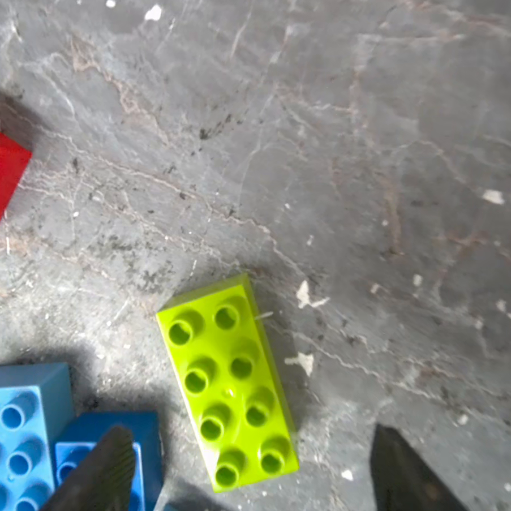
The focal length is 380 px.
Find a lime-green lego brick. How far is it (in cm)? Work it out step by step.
Position in the image: (215, 335)
Edge pixels: (200, 289), (258, 481)
Size in the image = √((258 - 200)² + (481 - 289)²) = 201 px
True size ≈ 6.5 cm
Depth = focal length × true size / size in the image = 380 × 6.5 / 201 = 12.3 cm
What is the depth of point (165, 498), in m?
0.156
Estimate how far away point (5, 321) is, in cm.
15.3
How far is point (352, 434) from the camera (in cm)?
14.9
